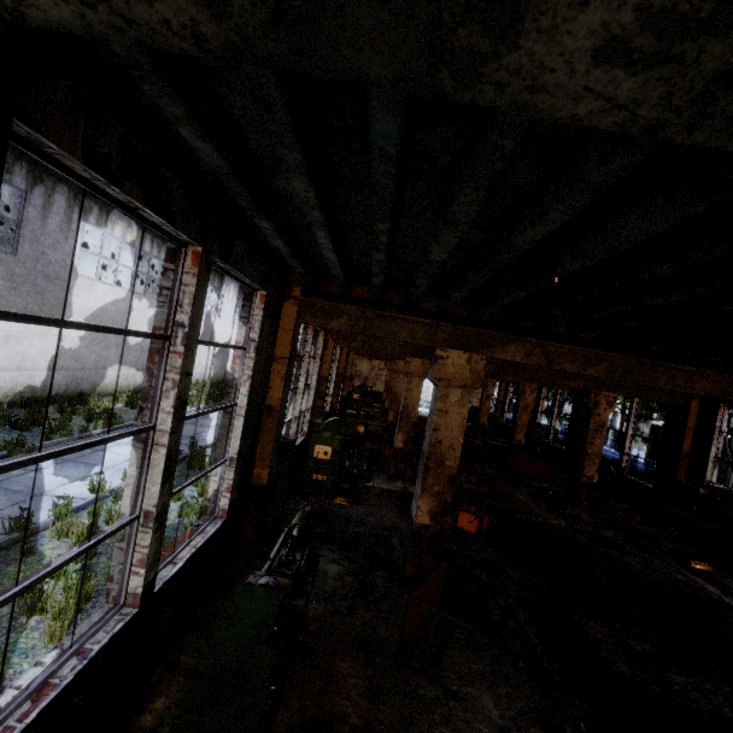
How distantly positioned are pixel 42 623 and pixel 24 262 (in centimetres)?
1297

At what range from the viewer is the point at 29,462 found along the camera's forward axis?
6.97 feet

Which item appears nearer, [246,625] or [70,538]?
[246,625]

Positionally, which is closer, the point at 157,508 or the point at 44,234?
the point at 157,508

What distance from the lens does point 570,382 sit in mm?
12257

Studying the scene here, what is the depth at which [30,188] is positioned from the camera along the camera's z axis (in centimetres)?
1240

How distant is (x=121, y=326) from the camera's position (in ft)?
58.3

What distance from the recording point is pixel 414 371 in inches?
483

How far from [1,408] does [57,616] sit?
1127 cm

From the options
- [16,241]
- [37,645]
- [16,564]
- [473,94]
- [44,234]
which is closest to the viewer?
[473,94]

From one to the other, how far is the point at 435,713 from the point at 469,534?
516 centimetres

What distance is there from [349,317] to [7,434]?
1049 centimetres

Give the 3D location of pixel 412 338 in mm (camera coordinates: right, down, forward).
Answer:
(782, -470, 6390)

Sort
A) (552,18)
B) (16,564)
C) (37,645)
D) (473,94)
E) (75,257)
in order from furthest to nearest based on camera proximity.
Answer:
(75,257)
(16,564)
(37,645)
(473,94)
(552,18)

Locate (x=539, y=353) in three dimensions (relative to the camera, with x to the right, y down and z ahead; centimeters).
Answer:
(286, -21, 630)

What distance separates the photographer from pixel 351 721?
3729 mm

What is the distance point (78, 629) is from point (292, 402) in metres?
6.72

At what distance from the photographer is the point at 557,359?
6.31 meters

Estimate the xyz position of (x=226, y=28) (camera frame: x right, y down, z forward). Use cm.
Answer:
(-23, -55, 64)

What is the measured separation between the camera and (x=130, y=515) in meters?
3.26

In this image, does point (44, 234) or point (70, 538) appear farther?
point (44, 234)

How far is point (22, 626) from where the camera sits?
14.2 feet

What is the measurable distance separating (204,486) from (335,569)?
12.9 ft
